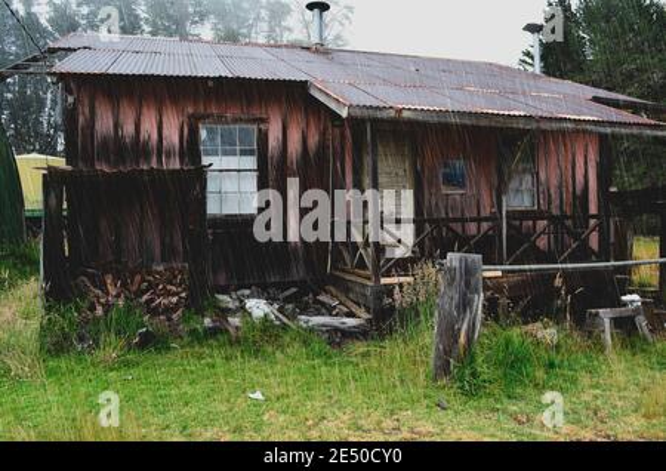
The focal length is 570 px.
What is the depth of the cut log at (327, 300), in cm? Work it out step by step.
Edges: (317, 294), (339, 305)
True size ≈ 37.6 cm
Apparent size = √((339 - 317)² + (305 - 294)²) = 25 px
Depth = focal length × true size / apparent size = 570 × 37.6 / 25 = 857.3 cm
